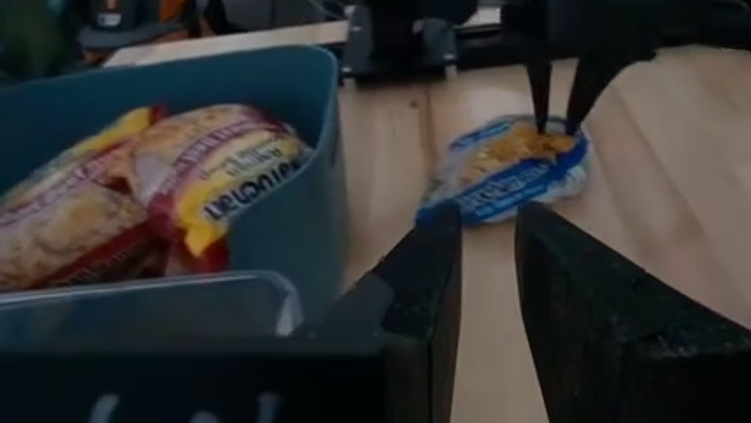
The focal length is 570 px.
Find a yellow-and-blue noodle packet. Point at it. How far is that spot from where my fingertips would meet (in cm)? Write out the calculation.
Where the fingertips would meet: pixel (497, 232), depth ~ 11.0 cm
Yellow-and-blue noodle packet: pixel (504, 171), depth ~ 39.4 cm
Ahead = object depth - fingertip depth = 39.4 - 11.0 = 28.4 cm
Right of the fingertips ~ 3.1 cm
Down from the fingertips ~ 0.7 cm
Straight-line distance = sqrt(ahead**2 + right**2 + down**2) = sqrt(28.4**2 + 3.1**2 + 0.7**2) = 28.6 cm
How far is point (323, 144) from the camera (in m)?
0.30
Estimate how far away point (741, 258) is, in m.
0.35
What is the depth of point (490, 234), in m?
0.40
